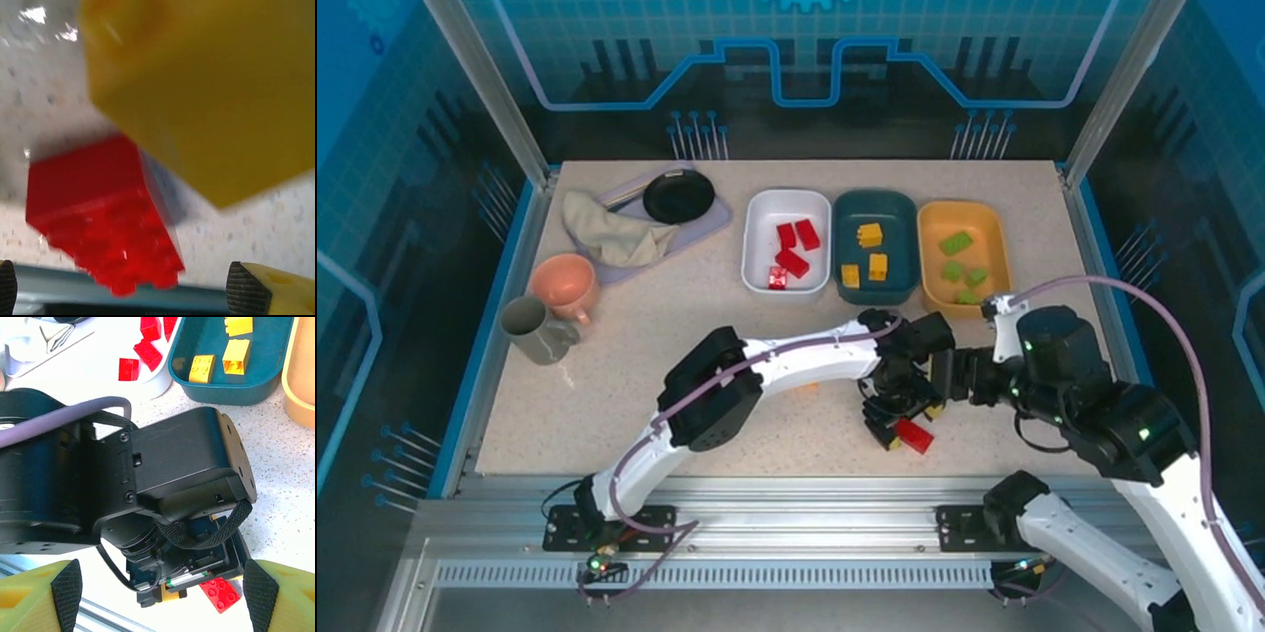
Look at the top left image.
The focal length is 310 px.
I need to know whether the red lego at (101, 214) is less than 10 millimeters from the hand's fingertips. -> no
